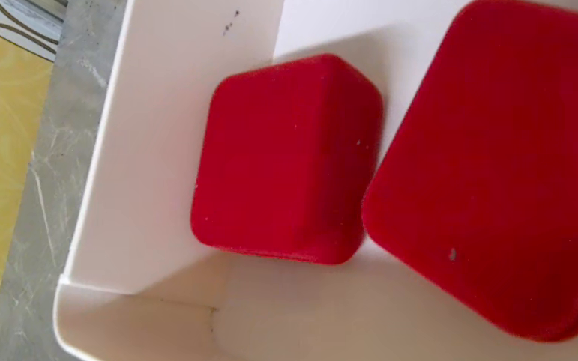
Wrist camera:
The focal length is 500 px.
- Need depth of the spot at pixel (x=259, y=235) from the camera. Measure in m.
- 0.148 m
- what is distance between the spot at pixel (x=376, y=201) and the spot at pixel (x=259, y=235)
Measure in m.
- 0.042 m
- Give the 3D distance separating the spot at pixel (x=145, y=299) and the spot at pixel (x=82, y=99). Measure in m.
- 0.405 m
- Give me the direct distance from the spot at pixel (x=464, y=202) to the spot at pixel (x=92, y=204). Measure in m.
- 0.105 m
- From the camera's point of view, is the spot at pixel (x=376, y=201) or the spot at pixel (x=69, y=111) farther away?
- The spot at pixel (x=69, y=111)
